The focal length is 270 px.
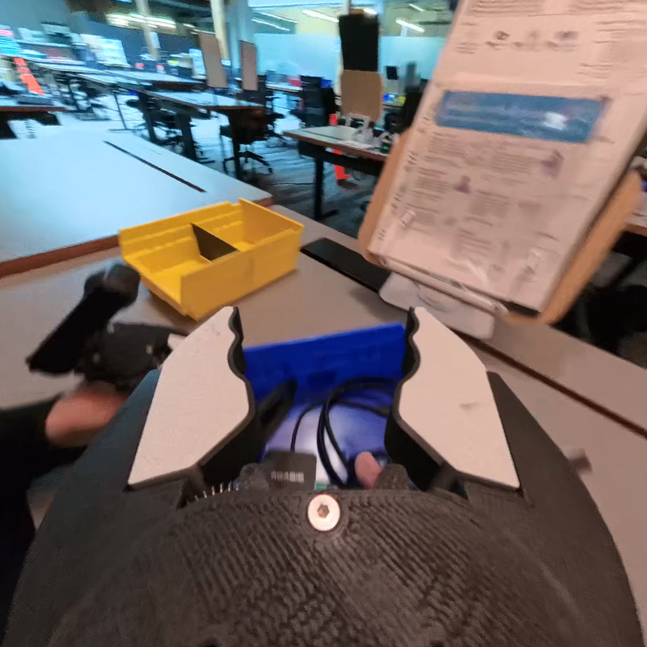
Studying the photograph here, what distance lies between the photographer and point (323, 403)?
37.7 cm

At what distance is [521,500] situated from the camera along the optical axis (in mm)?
55

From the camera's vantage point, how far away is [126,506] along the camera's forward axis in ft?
0.18

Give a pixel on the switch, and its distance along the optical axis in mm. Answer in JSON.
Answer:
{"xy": [290, 469], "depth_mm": 318}

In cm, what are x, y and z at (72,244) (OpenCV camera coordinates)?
(-55.1, -17.4, 59.6)

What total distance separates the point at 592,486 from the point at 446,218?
1.340 feet

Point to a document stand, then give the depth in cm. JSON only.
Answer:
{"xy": [507, 157], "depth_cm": 39.9}

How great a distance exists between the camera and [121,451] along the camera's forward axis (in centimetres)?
6.4

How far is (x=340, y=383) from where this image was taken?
38.7cm

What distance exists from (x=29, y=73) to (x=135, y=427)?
678.6 cm

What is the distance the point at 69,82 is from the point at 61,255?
6.33 metres

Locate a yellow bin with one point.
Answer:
(210, 255)

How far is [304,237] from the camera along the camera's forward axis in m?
0.77

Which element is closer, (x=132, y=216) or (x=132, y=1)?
(x=132, y=216)

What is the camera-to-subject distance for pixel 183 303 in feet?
1.45

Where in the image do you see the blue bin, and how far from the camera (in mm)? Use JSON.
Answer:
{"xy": [322, 353], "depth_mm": 346}

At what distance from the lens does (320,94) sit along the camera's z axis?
3.82 metres

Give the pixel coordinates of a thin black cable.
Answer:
(325, 420)

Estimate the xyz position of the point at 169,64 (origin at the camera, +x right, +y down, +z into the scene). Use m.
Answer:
(-2.442, -4.097, 4.300)

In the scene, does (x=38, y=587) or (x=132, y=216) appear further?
(x=132, y=216)

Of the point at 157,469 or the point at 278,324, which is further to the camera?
the point at 278,324

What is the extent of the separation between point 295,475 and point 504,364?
1.291 feet
